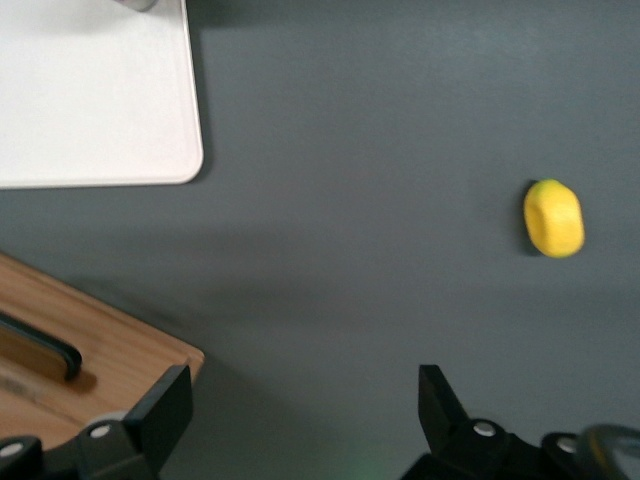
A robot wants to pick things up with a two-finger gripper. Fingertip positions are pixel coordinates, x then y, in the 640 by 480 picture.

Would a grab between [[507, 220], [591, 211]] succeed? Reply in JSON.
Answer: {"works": true}

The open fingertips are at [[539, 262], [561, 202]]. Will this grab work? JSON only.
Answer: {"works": false, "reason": "finger_hits_object"}

